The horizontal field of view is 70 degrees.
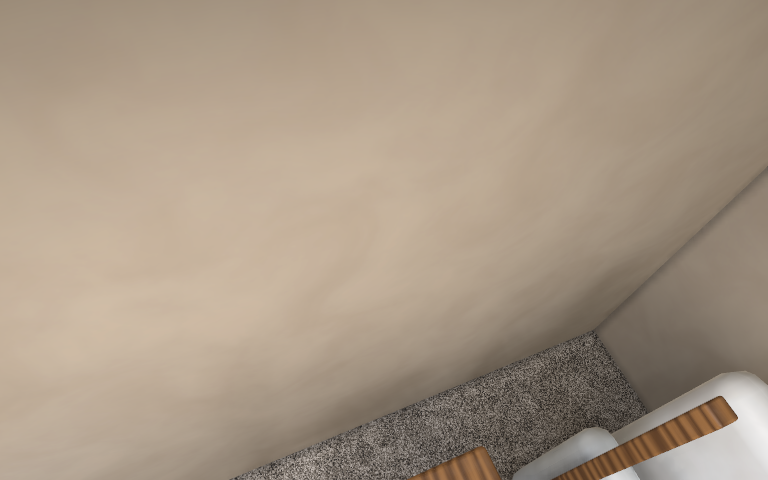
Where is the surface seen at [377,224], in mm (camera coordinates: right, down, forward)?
(-14, -33, 1146)

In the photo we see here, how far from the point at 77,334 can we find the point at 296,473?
67.22 inches

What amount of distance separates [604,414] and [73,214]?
2742 millimetres

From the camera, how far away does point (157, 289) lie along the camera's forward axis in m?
1.009

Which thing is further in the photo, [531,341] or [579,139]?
[531,341]

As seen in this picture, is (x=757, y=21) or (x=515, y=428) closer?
(x=757, y=21)

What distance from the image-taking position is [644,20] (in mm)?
954

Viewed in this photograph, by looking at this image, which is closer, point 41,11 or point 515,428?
point 41,11

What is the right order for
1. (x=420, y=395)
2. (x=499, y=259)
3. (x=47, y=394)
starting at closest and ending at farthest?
(x=47, y=394), (x=499, y=259), (x=420, y=395)

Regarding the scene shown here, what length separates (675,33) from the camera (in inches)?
40.36

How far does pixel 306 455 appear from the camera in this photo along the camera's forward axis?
2.521m

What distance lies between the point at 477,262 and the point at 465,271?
0.045 meters

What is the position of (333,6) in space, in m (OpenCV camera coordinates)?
(-0.062, -0.288, 0.673)

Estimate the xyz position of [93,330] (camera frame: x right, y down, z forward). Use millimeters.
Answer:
(-549, 171, 1032)

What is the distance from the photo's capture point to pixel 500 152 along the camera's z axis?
1114mm

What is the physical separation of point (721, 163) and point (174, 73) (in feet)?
5.526

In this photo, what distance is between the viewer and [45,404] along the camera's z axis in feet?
3.896

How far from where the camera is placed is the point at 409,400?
2622 millimetres

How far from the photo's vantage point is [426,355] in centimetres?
210.8

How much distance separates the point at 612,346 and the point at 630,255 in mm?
1016

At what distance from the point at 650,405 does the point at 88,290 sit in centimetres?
278.2

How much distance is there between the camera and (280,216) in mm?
982

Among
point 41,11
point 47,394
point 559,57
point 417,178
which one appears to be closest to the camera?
point 41,11
